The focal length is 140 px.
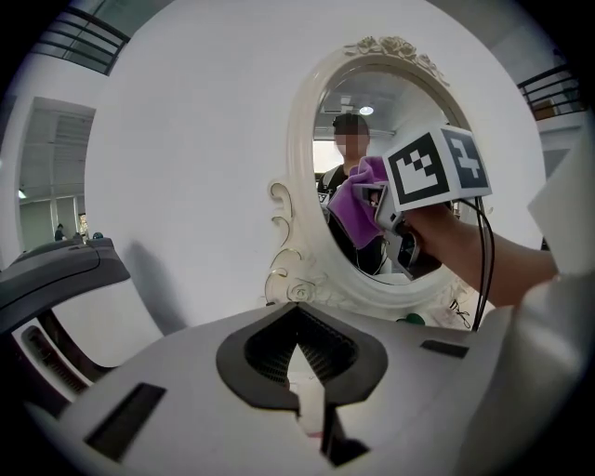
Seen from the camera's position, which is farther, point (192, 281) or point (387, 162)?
point (192, 281)

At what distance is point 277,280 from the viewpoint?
11.21 inches

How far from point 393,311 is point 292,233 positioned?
30.0cm

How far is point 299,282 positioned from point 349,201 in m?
0.187

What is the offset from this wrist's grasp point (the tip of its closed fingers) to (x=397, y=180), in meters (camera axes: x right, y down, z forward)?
(0.087, -0.106, 0.002)

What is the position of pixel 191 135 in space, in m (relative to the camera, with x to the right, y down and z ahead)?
(-0.256, -0.248, 0.250)

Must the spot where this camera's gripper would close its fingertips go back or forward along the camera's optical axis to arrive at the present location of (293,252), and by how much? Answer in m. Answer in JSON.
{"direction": "forward", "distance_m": 0.161}

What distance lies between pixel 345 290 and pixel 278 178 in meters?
0.257

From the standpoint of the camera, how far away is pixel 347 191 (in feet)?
0.812

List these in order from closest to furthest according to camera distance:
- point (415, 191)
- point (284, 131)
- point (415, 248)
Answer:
point (415, 191), point (415, 248), point (284, 131)

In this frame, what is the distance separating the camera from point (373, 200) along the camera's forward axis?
182 mm

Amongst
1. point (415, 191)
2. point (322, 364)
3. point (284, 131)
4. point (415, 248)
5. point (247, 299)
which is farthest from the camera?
point (247, 299)

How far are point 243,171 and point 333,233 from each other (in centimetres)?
21.4

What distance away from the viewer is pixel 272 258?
0.922ft

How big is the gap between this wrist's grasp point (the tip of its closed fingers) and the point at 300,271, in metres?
0.167

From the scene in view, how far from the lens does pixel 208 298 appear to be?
1.125 ft

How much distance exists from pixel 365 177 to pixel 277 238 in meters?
0.194

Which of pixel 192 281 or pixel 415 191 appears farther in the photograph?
pixel 192 281

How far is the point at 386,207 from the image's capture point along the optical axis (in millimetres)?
142

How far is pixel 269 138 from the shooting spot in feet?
0.757

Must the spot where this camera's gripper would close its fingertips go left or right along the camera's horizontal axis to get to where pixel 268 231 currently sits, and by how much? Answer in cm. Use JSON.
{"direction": "left", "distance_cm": 6.5}

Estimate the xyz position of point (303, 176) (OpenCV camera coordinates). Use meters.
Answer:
(0.011, -0.107, 0.236)

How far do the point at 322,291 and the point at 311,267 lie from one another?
5.8cm

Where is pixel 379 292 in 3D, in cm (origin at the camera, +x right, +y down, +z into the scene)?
(17.8, 12.1, 26.6)

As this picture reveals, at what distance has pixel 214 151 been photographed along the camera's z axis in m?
0.252

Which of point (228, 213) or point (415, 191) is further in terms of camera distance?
point (228, 213)

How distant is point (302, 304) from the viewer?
3.90 inches
